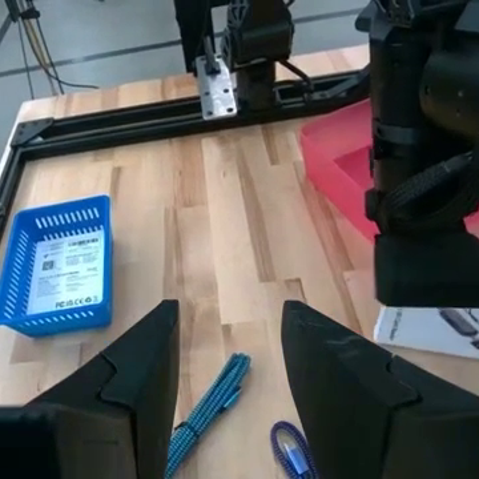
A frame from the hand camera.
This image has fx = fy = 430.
| the blue basket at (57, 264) lateral side vs the fingertips | Left |
